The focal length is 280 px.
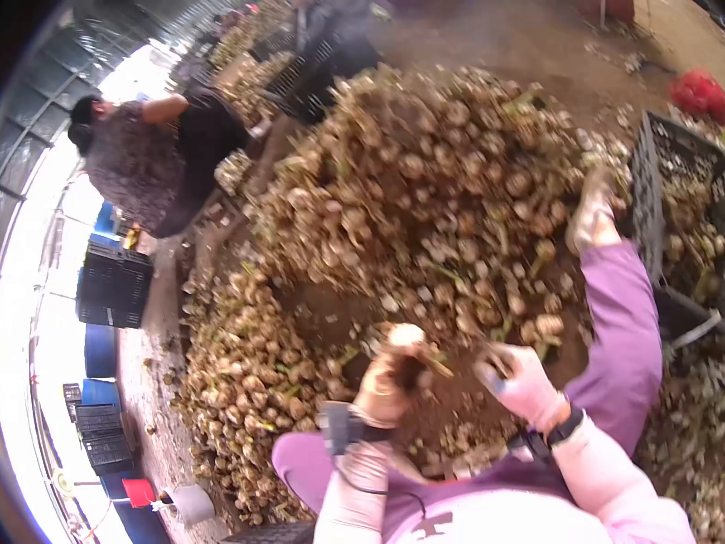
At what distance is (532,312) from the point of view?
52.9 cm

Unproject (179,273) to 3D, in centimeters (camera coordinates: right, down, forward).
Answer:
(-97.2, -0.3, 124.7)

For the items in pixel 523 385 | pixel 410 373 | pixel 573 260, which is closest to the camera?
pixel 523 385

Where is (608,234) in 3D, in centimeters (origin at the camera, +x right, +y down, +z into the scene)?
(48.7, -8.4, 39.3)

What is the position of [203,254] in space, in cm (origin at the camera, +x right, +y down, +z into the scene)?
(-77.2, -8.9, 118.7)

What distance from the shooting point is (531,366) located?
26.7cm

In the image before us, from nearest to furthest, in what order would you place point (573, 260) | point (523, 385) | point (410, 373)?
point (523, 385)
point (410, 373)
point (573, 260)

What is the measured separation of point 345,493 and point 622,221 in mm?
841

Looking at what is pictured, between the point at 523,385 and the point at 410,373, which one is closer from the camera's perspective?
the point at 523,385

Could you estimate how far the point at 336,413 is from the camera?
0.315 meters

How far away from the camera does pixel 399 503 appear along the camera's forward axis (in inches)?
12.78

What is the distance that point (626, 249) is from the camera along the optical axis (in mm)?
344

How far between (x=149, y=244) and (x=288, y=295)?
125.7 centimetres

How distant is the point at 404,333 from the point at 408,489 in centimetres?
28.6

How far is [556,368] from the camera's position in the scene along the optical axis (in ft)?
1.607

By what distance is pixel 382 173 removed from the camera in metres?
0.583

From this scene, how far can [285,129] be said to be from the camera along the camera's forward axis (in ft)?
3.626

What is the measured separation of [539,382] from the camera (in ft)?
0.831

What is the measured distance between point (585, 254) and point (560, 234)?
113mm

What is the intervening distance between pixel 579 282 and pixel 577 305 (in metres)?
0.056

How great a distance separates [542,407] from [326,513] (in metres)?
0.318
